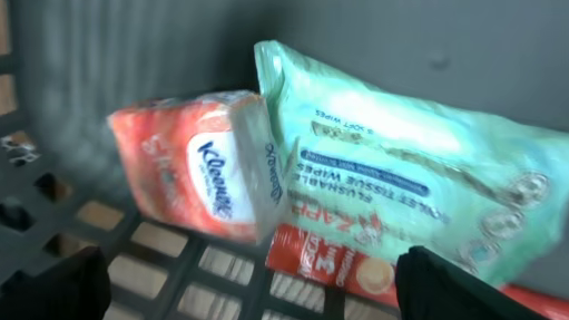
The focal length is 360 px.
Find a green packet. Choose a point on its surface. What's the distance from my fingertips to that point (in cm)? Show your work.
Where the fingertips would meet: pixel (253, 265), depth ~ 9.5 cm
Green packet: pixel (454, 181), depth ~ 13.1 cm
Ahead = object depth - fingertip depth = 13.1 - 9.5 = 3.6 cm
Right of the fingertips ~ 7.3 cm
Down from the fingertips ~ -1.8 cm
Straight-line distance = sqrt(ahead**2 + right**2 + down**2) = sqrt(3.6**2 + 7.3**2 + (-1.8)**2) = 8.3 cm
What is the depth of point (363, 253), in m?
0.16
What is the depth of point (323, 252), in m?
0.17
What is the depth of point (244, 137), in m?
0.13
